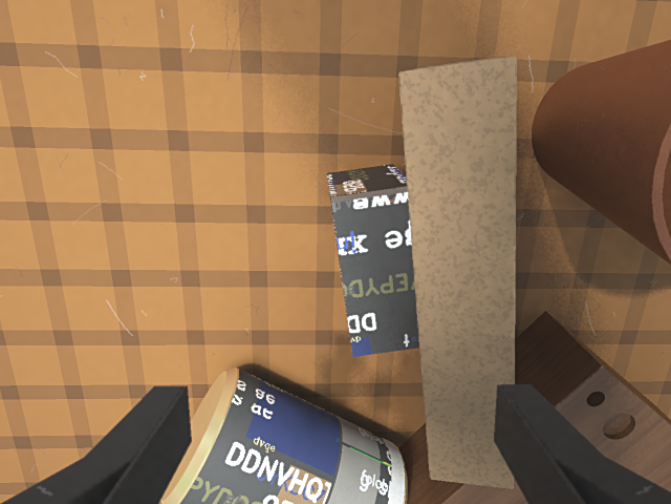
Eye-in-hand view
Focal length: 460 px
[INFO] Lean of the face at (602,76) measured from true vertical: 7°
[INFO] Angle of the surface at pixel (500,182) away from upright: 72°
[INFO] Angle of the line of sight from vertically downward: 20°
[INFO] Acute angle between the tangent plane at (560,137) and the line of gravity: 7°
